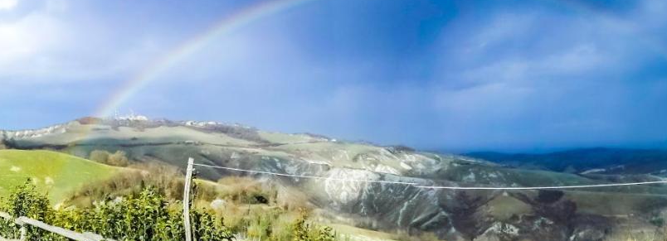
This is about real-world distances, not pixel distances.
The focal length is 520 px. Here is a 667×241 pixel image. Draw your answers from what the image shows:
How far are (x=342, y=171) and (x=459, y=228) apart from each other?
29.0 ft

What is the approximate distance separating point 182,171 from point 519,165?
3861cm

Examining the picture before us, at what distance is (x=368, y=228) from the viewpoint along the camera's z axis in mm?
28803

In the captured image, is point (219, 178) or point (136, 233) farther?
point (219, 178)

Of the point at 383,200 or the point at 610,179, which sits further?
the point at 610,179

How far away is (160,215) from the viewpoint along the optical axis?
25.9 ft

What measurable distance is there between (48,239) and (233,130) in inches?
1698

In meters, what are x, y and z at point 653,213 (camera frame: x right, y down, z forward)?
(18.28, 5.39, 32.40)

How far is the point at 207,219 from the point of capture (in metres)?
7.50

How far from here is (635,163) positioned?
194 ft

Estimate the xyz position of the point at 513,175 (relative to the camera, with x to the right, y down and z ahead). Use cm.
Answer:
(1512, 475, 4633)

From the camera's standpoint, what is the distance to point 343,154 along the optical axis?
49.3m

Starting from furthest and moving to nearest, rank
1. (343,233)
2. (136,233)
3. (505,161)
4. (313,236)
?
1. (505,161)
2. (343,233)
3. (136,233)
4. (313,236)

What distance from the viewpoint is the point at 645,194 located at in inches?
1408

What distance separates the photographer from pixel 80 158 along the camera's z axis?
36.6m

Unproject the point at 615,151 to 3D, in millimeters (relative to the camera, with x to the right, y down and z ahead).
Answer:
(31963, 3555, 63790)

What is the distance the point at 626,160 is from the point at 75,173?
56.2 m

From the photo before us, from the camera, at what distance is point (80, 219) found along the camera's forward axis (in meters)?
9.93

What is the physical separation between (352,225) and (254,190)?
5586 millimetres

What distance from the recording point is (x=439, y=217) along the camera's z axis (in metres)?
33.7

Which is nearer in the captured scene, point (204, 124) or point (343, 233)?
point (343, 233)

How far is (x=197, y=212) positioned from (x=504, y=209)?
31.5m

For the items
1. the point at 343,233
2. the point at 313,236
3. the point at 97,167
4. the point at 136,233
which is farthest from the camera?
the point at 97,167
